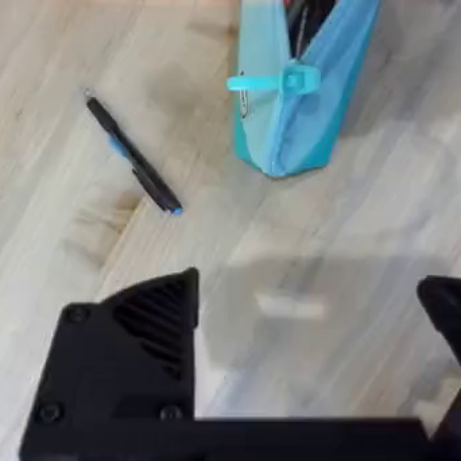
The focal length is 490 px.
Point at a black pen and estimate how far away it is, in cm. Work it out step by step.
Location: (131, 152)
Edge pixels: (86, 98), (176, 213)
Span in pixels = sqrt((176 - 86)^2 + (213 - 98)^2) = 146 px
Real span ≈ 13.3 cm
Distance = focal length * real span / span in pixels = 490 * 13.3 / 146 = 44.6 cm
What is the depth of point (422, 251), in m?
0.378
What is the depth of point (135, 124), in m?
0.433
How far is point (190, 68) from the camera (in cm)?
42.8
